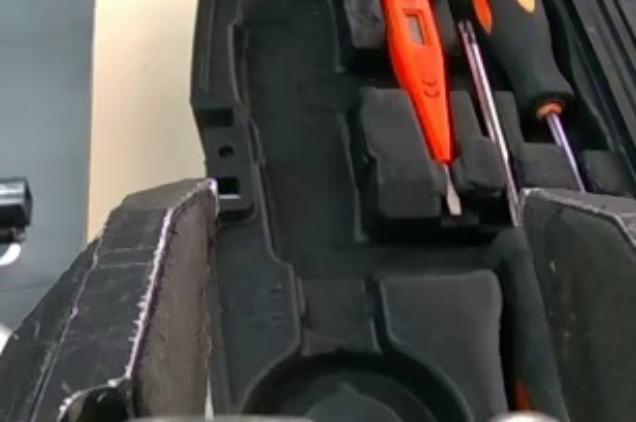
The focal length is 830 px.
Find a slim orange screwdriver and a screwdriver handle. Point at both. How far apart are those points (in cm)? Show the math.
Slim orange screwdriver: pixel (411, 19), depth ≈ 29.6 cm
Screwdriver handle: pixel (506, 3), depth ≈ 30.3 cm
Difference in the image plane ≈ 3.7 cm
Depth difference = 30.3 − 29.6 = 0.7 cm
Total distance = √(difference in the image plane² + depth difference²) = √(3.7² + 0.7²) = 3.8 cm
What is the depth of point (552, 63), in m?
0.289
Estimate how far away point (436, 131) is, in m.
0.265
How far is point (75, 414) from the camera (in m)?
0.065
